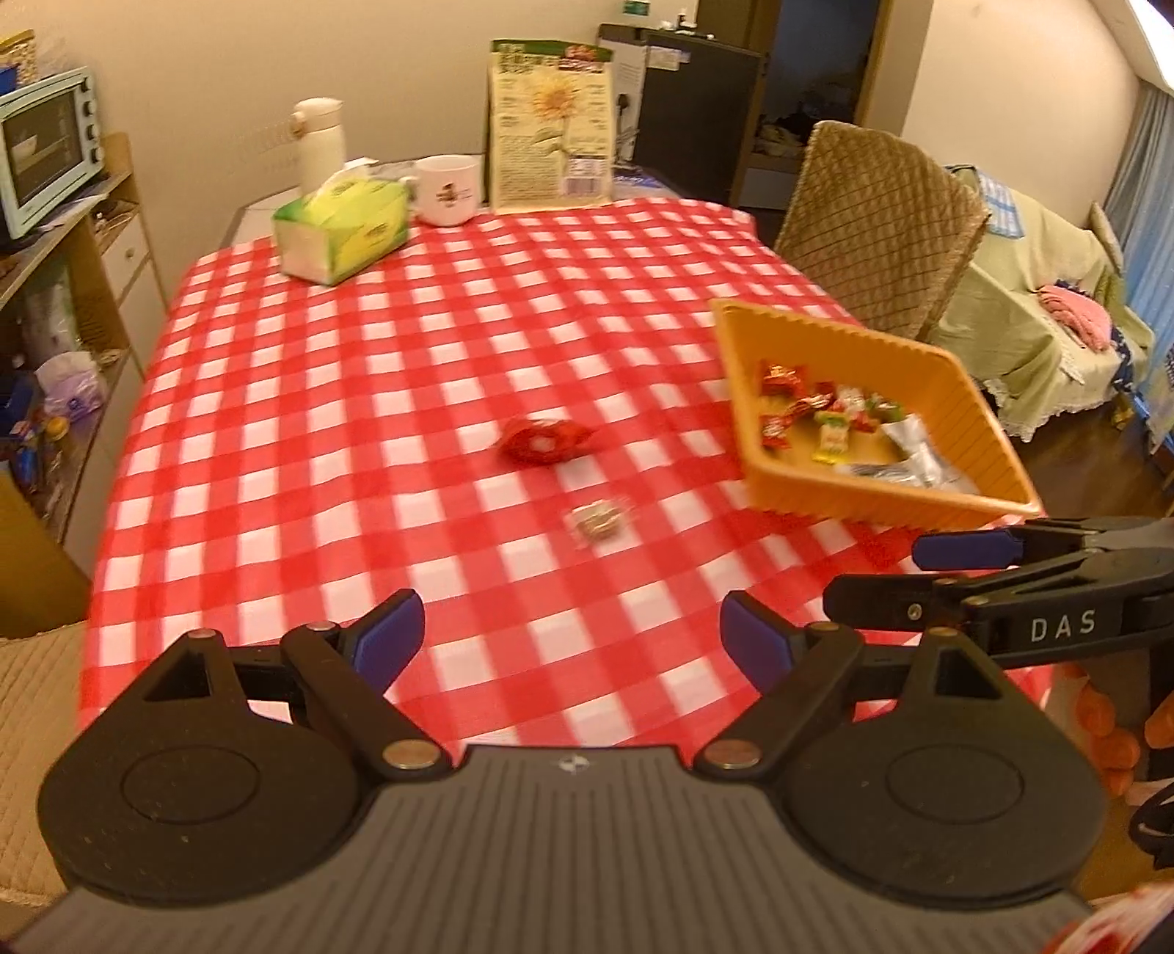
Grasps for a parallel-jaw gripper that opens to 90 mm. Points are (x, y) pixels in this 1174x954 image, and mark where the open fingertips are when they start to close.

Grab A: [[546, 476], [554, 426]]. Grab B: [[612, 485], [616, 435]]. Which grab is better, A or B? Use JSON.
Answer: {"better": "A", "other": "misses"}

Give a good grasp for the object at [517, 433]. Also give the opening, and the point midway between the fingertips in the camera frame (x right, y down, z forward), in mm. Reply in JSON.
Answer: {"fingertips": [[507, 413], [584, 472]], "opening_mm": 78, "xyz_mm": [-20, -16, 388]}

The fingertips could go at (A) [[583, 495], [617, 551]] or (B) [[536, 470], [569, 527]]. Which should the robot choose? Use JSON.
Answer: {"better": "A", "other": "slips"}

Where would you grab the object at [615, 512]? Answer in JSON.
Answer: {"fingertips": [[587, 498], [612, 548]]}

